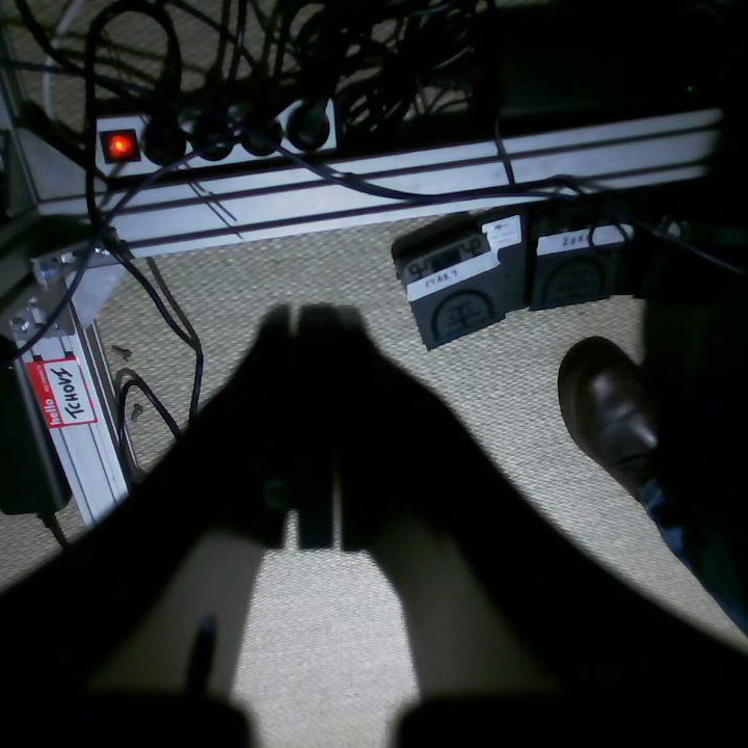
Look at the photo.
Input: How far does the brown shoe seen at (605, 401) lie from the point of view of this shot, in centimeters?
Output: 70.0
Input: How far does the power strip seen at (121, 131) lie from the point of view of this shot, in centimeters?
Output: 47.7
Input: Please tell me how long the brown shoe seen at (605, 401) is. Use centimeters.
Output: 21.2
